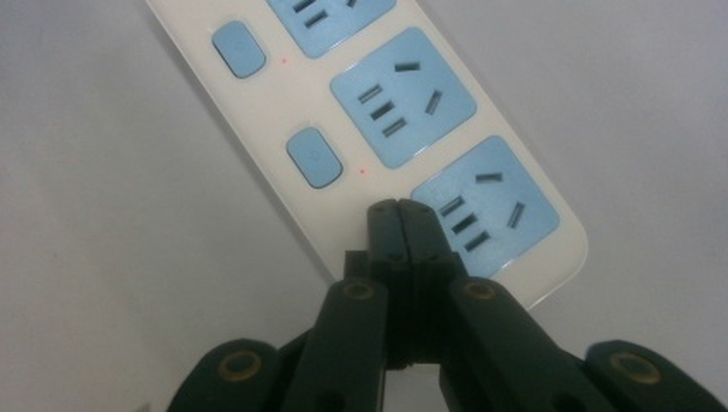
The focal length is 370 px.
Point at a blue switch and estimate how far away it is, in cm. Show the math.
Location: (236, 45)
Opposite edges: (223, 26), (255, 73)
Apparent size = √((255 − 223)² + (73 − 26)²) = 57 px
Physical size ≈ 1.9 cm
Depth = focal length × physical size ÷ apparent size = 370 × 1.9 ÷ 57 = 12.3 cm
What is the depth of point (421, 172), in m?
0.11
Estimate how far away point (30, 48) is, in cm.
14.6
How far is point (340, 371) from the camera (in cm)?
5.3
